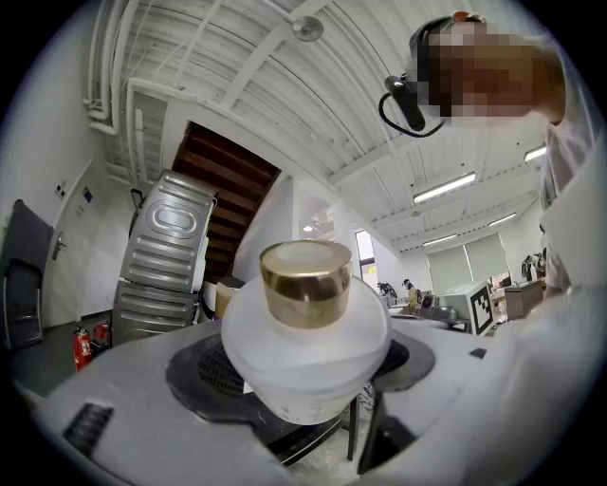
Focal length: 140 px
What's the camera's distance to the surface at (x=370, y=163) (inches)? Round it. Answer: ~65 inches
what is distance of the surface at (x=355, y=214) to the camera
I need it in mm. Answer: ~2640 millimetres
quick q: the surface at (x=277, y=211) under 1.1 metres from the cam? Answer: No
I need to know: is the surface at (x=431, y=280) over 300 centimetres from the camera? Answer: Yes
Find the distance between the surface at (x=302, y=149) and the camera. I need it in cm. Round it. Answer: ~167 centimetres
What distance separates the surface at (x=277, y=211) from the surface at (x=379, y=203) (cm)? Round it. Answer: ~217 centimetres
